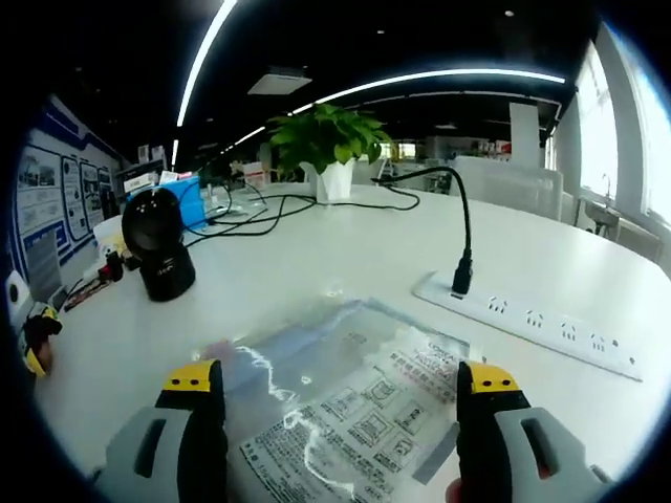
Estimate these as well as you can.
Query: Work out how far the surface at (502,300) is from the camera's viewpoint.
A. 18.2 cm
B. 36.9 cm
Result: A. 18.2 cm
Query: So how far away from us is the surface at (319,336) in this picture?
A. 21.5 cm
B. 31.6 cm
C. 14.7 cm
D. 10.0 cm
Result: C. 14.7 cm
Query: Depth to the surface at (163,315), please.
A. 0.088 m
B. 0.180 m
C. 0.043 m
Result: B. 0.180 m
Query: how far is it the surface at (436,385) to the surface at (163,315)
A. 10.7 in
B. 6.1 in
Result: A. 10.7 in
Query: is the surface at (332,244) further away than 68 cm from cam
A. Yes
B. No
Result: B. No
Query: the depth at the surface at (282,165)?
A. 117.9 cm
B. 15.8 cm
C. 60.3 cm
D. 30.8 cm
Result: C. 60.3 cm
